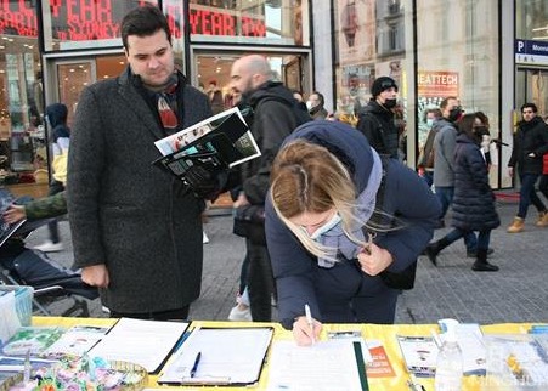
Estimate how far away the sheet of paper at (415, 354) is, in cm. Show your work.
Edges: (400, 349), (438, 349)
Real size parallel to the image plane ≈ 12.4 cm
Size in the image = 438 - 400 = 38 px
Focal length ≈ 630 px
Depth = focal length × real size / size in the image = 630 × 12.4 / 38 = 205.6 cm
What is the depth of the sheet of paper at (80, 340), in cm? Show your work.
Edges: (43, 352), (109, 327)
Real size parallel to the image plane ≈ 24.4 cm
Size in the image = √((109 - 43)² + (352 - 327)²) = 71 px
Depth = focal length × real size / size in the image = 630 × 24.4 / 71 = 216.5 cm
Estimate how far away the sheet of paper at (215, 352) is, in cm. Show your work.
Edges: (158, 382), (272, 329)
Real size parallel to the image plane ≈ 40.8 cm
Size in the image = √((272 - 158)² + (382 - 329)²) = 126 px
Depth = focal length × real size / size in the image = 630 × 40.8 / 126 = 204.0 cm
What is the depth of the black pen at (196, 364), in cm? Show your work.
Edges: (200, 351), (190, 377)
Real size parallel to the image plane ≈ 8.8 cm
Size in the image = √((200 - 190)² + (377 - 351)²) = 28 px
Depth = focal length × real size / size in the image = 630 × 8.8 / 28 = 198.0 cm
